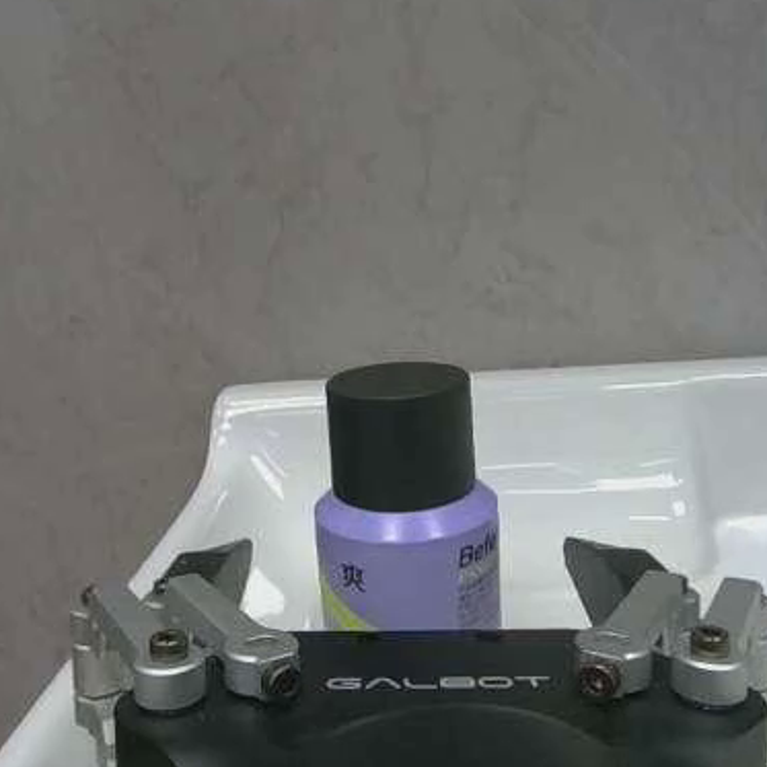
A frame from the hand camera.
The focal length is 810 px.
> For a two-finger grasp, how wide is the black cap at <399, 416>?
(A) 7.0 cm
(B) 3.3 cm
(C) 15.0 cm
B
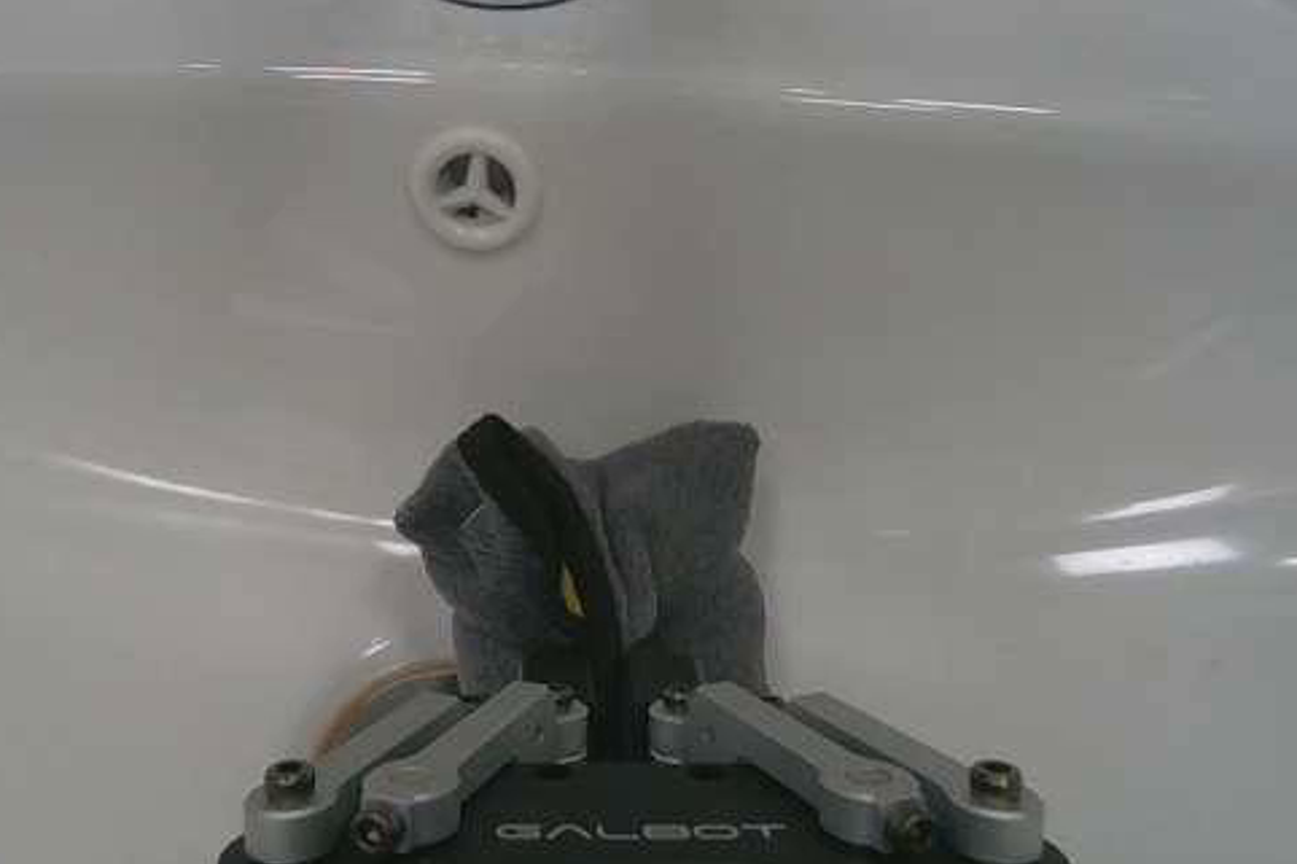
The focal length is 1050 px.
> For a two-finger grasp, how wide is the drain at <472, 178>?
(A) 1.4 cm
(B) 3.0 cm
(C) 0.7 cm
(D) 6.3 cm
B
